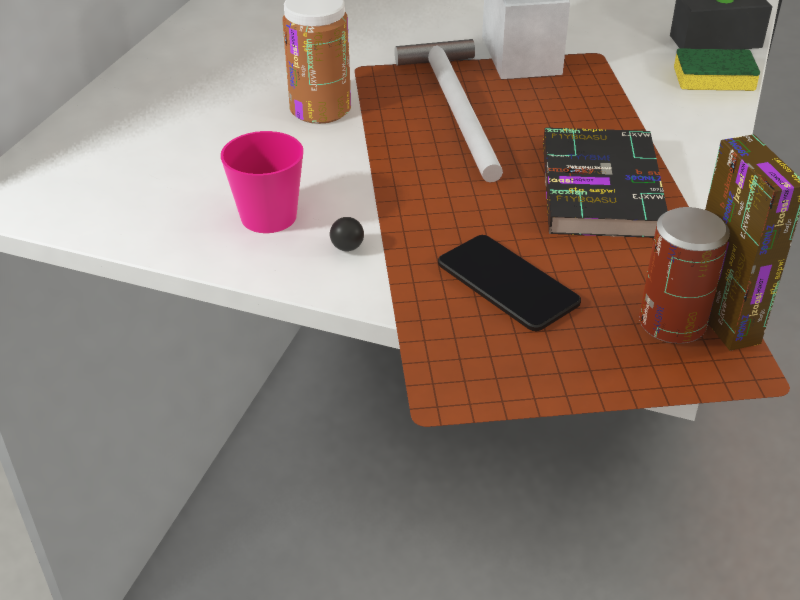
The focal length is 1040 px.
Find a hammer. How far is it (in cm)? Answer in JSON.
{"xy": [455, 95], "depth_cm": 134.2}
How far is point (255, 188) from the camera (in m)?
1.107
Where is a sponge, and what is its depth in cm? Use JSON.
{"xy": [716, 69], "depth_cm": 138.4}
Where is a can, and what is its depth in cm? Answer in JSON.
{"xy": [683, 274], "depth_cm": 95.7}
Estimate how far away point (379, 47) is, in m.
1.501
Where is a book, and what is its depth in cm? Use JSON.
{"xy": [602, 182], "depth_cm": 118.9}
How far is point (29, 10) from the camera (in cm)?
127.3
